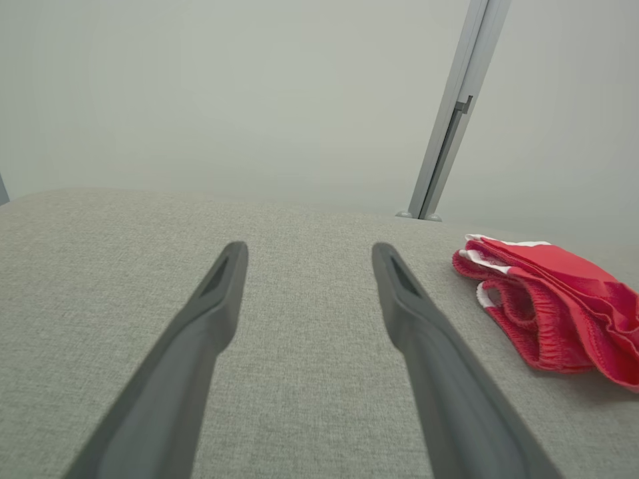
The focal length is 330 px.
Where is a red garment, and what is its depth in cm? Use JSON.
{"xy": [578, 323], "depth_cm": 20.8}
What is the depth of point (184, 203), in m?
0.413
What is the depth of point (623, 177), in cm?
70.1
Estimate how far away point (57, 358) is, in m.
0.199
